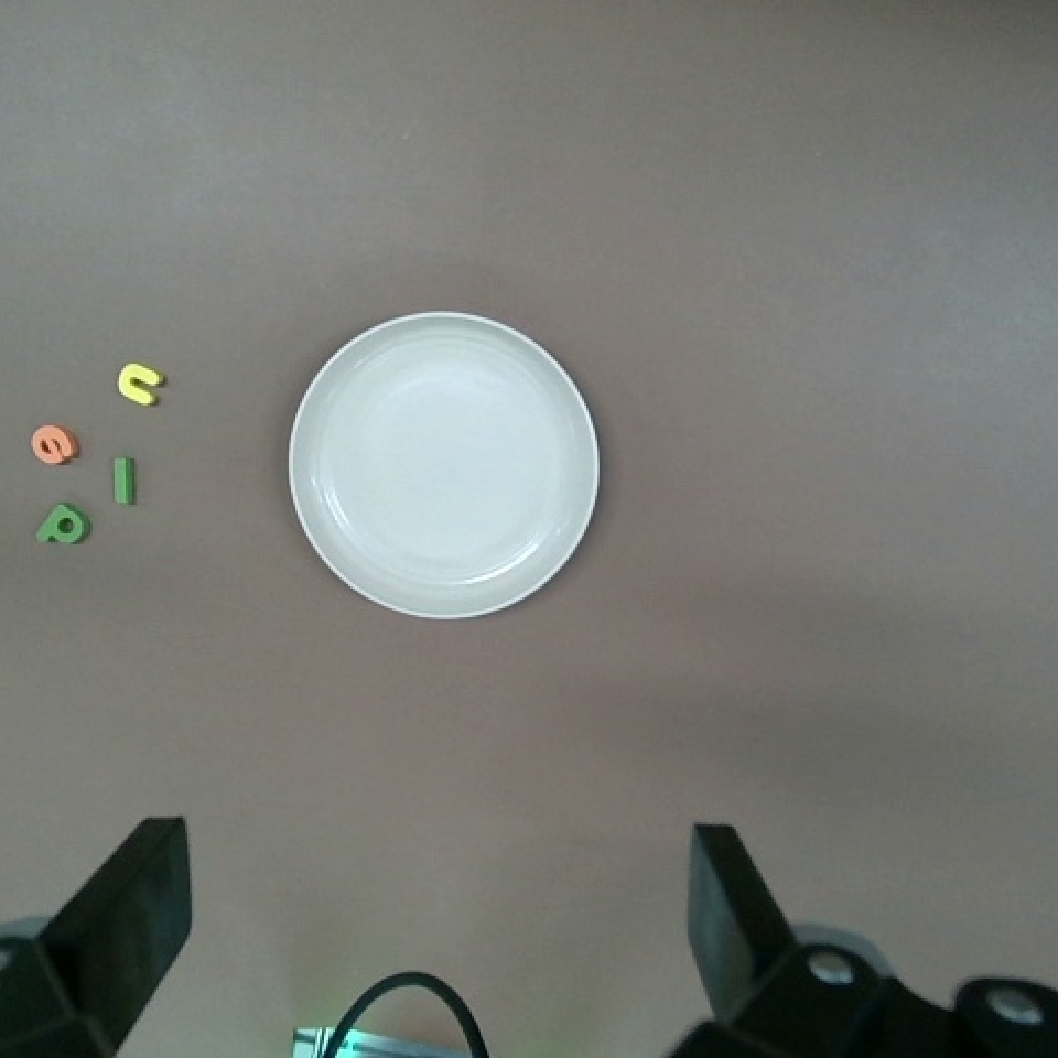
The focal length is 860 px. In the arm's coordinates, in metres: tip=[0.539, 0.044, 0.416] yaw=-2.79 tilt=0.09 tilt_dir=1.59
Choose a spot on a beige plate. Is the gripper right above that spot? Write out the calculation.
Beige plate: pixel (444, 461)
Spot straight below the gripper: (499, 497)
Gap right in the picture ≈ -0.037 m
Gap up in the picture ≈ 0.024 m
Picture right, in the arm's axes = (cos(yaw), sin(yaw)) = (cos(-2.79), sin(-2.79)) = (-0.939, -0.344)
Picture up, in the arm's axes = (-sin(yaw), cos(yaw)) = (0.344, -0.939)
Move = gap right · picture right + gap up · picture up = -0.037 · (-0.939, -0.344) + 0.024 · (0.344, -0.939) = (0.043, -0.010) m
Goal = tip + move = (0.539, 0.044) + (0.043, -0.010) = (0.582, 0.034) m
Distance to move = √(0.043² + (-0.010)²) = 0.044 m
Lined up (within 0.02 m)? 0.044 ≥ 0.02, so no
